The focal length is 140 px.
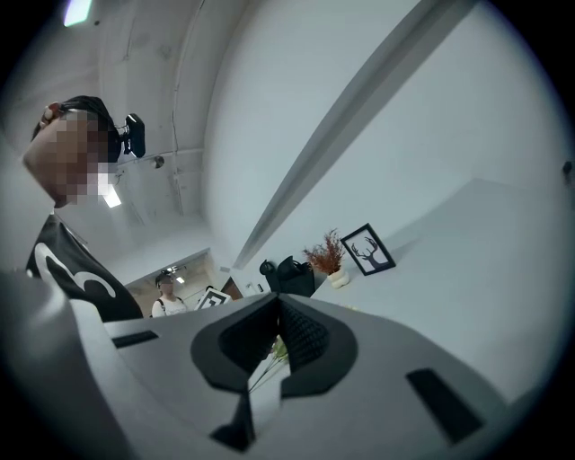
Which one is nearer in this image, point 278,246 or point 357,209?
point 357,209

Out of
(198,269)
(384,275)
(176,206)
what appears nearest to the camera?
(384,275)

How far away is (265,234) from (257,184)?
0.628 meters

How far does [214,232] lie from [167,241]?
101.9 centimetres

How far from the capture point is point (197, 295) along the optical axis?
3873mm

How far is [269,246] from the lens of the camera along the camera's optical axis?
1.601 meters

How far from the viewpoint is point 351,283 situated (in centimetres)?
56.0

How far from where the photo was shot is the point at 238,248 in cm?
191.6

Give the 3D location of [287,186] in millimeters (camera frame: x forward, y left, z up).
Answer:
(1031, -42, 335)

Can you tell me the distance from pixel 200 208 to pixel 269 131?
2.652m

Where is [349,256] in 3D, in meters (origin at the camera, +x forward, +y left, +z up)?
(0.801, -0.421, -0.173)

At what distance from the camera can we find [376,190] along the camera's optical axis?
2.114ft

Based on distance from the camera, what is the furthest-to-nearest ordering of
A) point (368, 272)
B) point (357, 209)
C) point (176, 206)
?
point (176, 206)
point (357, 209)
point (368, 272)

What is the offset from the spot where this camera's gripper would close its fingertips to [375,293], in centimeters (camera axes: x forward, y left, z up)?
(27.3, -32.1, -16.3)

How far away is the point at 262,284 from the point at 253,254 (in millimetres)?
566

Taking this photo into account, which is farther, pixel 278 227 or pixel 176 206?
pixel 176 206

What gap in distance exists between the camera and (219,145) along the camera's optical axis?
135.6 centimetres

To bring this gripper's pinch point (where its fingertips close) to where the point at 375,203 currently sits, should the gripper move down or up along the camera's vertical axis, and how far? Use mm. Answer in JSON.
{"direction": "up", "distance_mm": 199}

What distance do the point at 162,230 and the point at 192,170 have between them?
58.61 inches

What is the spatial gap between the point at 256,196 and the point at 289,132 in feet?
2.027

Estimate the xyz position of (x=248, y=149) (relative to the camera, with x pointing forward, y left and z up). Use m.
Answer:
(1.048, 0.291, 0.682)

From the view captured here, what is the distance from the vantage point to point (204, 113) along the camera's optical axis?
1.295 metres

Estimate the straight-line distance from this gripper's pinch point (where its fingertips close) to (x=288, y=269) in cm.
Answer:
103.2

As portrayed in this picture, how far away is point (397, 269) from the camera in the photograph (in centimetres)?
39.0

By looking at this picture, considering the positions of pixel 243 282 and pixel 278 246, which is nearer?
pixel 278 246

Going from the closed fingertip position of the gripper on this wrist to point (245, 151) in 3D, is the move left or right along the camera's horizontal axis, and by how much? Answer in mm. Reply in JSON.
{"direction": "left", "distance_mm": 316}

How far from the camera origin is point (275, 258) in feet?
5.238
